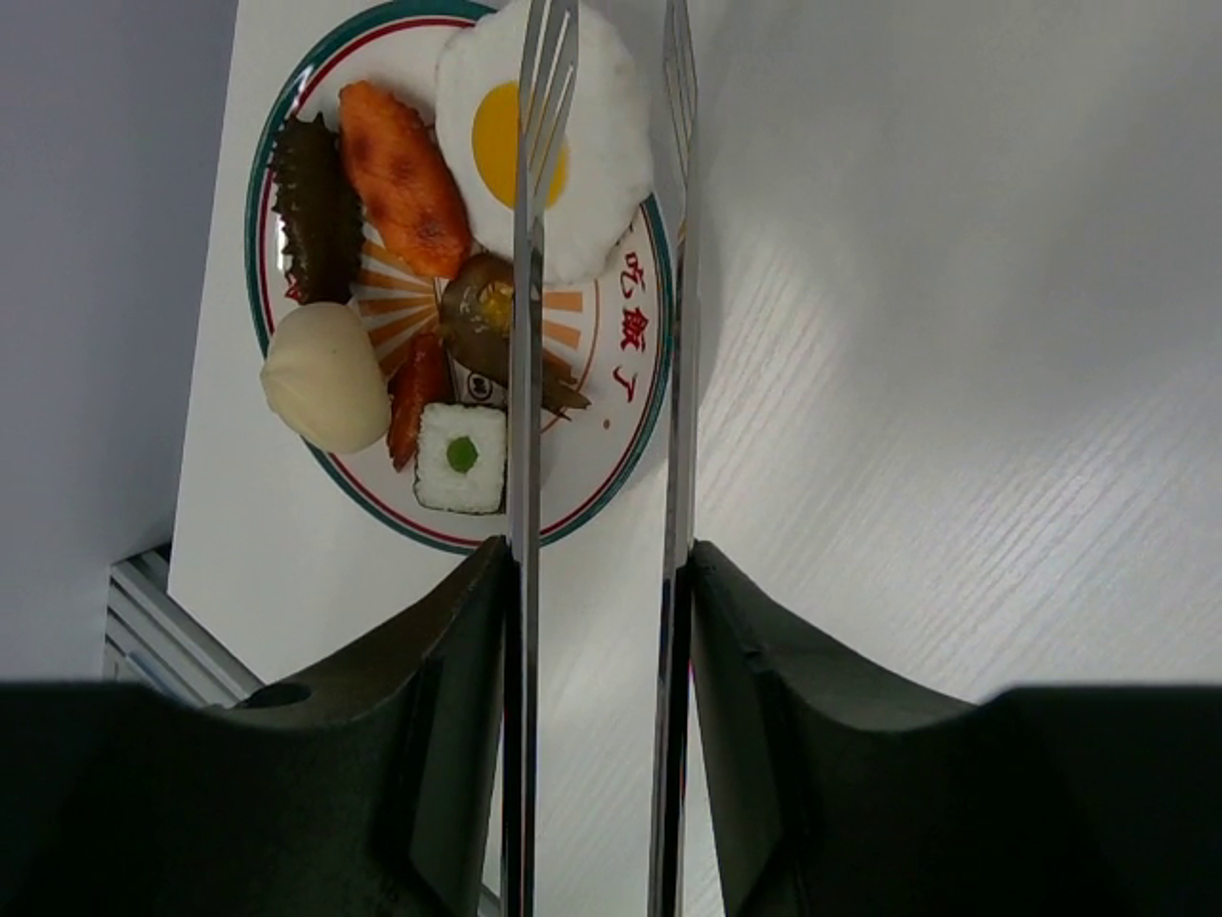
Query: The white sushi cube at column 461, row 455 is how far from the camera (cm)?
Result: 27.8 cm
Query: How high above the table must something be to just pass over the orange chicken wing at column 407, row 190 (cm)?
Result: 2.7 cm
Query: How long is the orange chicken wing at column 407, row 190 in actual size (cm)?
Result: 7.4 cm
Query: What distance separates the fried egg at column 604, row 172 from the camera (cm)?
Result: 22.5 cm
